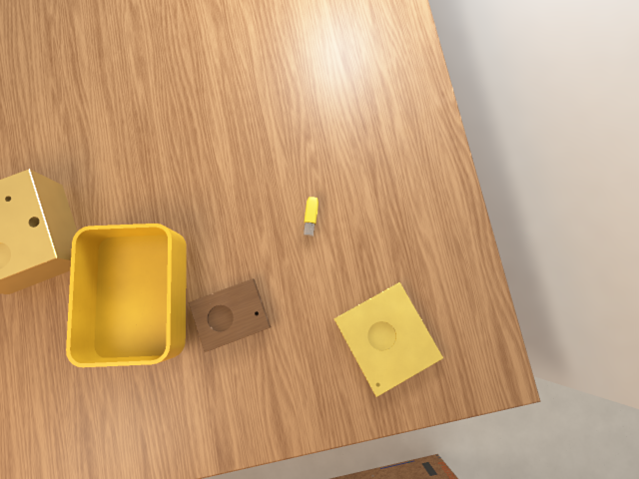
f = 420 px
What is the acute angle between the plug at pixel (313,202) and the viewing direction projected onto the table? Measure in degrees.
4
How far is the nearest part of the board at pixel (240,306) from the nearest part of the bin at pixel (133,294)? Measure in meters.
0.007
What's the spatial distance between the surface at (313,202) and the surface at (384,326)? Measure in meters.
0.172
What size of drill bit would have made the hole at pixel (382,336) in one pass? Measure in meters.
0.033
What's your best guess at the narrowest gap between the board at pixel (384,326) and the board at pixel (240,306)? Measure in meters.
0.075
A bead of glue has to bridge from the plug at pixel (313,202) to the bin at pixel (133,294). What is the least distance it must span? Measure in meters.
0.145
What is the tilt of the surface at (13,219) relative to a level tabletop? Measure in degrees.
0
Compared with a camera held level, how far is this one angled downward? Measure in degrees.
81
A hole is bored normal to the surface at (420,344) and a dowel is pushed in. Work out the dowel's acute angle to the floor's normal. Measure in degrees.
0
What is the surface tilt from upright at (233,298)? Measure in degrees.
90
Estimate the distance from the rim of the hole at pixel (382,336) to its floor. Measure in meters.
0.004
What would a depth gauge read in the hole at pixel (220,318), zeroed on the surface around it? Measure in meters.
0.005
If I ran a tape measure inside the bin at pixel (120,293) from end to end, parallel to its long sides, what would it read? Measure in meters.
0.143
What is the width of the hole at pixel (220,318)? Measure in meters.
0.030
